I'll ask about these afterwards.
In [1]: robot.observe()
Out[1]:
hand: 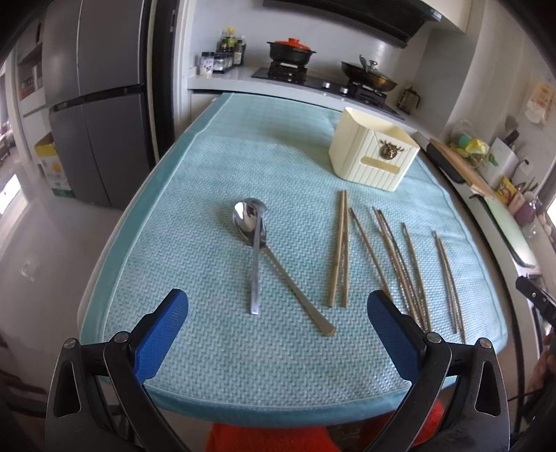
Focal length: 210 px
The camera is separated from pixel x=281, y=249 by 286 mm.
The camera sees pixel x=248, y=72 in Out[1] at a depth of 834 mm.
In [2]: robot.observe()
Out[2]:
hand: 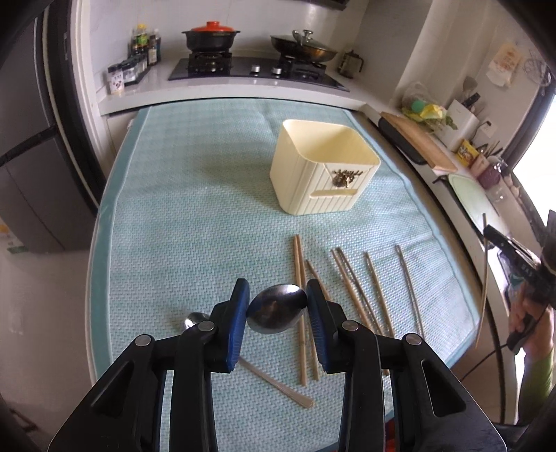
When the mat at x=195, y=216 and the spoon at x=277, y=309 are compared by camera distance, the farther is the mat.
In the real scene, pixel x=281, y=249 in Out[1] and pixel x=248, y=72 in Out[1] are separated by 977 mm, point to point.
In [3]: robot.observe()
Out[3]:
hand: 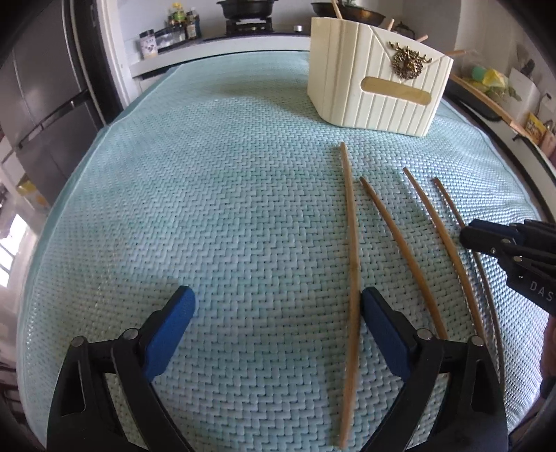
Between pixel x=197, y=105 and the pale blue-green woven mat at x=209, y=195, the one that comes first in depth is the pale blue-green woven mat at x=209, y=195.
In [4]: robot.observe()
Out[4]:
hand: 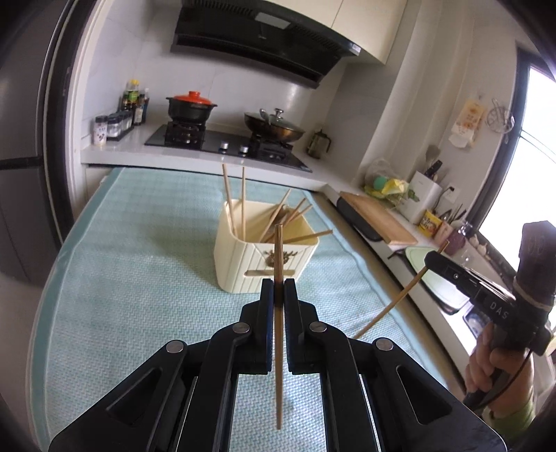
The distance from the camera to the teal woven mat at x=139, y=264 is 344 mm.
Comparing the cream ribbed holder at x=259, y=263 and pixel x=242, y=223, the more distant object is pixel x=242, y=223.
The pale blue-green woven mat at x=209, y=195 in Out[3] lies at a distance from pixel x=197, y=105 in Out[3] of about 191 mm.
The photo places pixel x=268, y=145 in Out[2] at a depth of 501 mm.
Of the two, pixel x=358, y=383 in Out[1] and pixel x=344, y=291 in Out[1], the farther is pixel x=344, y=291 in Out[1].
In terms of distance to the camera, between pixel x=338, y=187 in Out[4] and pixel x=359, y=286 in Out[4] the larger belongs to pixel x=338, y=187 in Out[4].
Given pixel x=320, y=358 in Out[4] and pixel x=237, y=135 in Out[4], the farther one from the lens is pixel x=237, y=135 in Out[4].
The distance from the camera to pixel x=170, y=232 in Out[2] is 323 mm.
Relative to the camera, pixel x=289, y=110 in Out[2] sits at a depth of 634 mm.
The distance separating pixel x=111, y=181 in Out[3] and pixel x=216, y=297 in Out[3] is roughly 180 mm.
